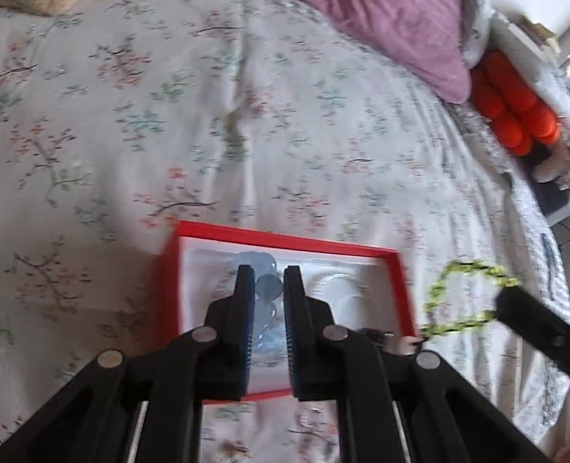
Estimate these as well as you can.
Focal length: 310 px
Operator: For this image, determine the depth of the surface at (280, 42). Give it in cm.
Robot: 30.1
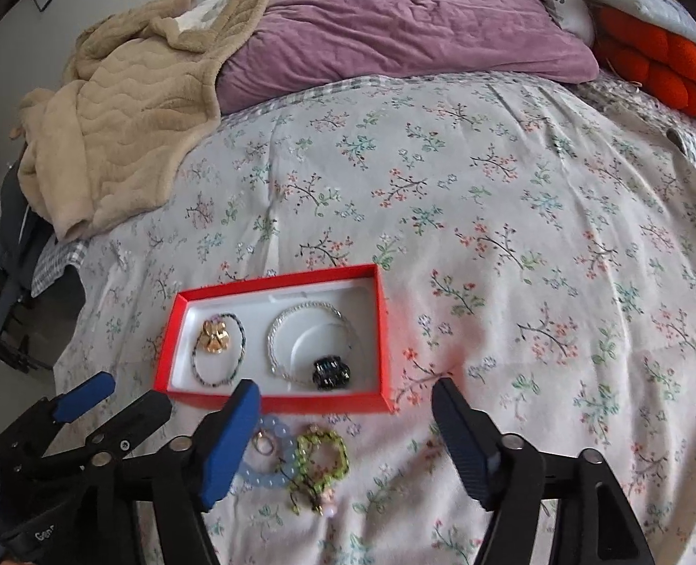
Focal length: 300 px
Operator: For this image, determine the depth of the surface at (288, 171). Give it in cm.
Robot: 34.3
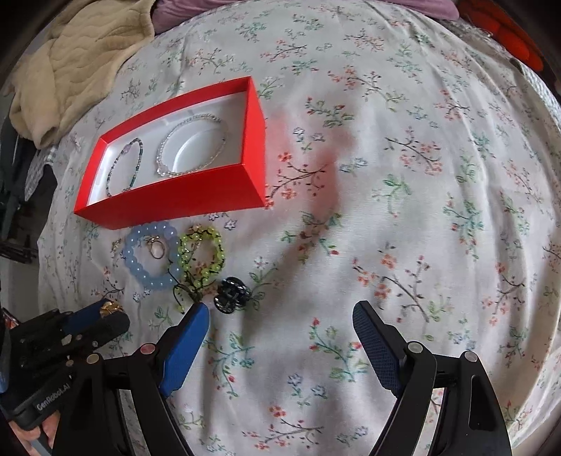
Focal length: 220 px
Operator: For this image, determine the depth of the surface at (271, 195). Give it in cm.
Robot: 16.3
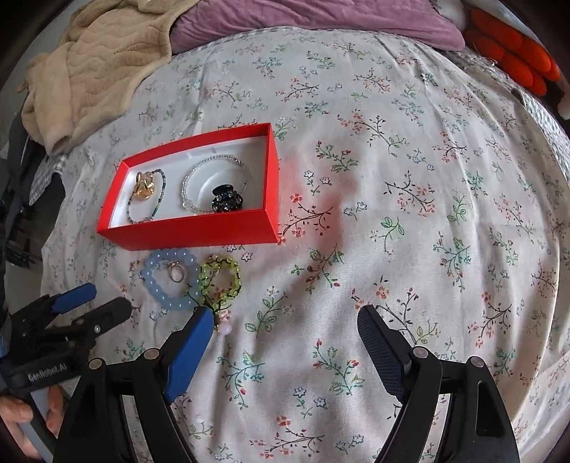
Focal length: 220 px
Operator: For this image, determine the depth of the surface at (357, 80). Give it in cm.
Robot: 23.6
